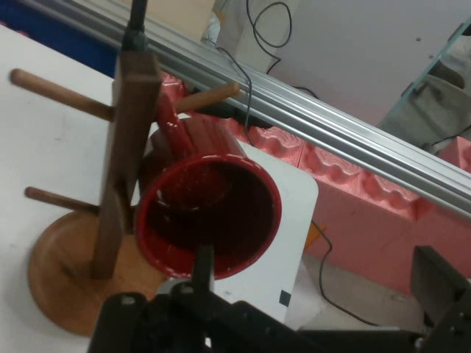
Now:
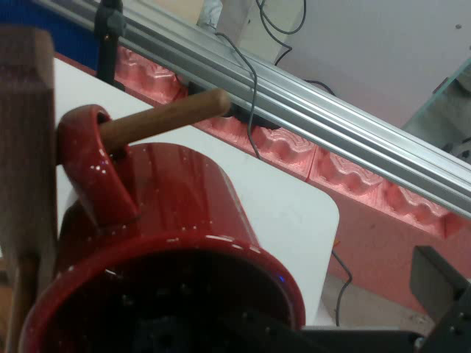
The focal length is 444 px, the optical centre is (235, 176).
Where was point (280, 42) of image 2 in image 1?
[270, 54]
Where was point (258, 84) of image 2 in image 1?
[253, 89]
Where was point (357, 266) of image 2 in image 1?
[342, 250]
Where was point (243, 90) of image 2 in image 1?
[240, 94]
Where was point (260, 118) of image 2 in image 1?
[254, 118]
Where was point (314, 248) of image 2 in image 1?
[299, 215]
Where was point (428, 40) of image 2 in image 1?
[394, 51]
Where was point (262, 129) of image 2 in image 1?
[256, 129]
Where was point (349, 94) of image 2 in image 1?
[330, 97]
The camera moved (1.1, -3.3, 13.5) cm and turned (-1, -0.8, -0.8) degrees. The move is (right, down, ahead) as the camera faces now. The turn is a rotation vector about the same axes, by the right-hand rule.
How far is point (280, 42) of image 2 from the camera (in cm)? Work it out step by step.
In image 1: (270, 54)
Lens distortion: small
With the camera's turn undone = (270, 54) rotated by (1, 0.8, 0.8) degrees = (278, 46)
Parallax in y = 46 - 42 = 4 px, too small to triangulate
Estimated depth ~ 79.3 cm
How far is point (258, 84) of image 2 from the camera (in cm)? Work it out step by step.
In image 1: (253, 89)
Lens distortion: small
With the camera's turn undone = (253, 89) rotated by (1, 0.8, 0.8) degrees = (261, 81)
Parallax in x = 261 - 258 = 3 px, too small to triangulate
Estimated depth ~ 67.9 cm
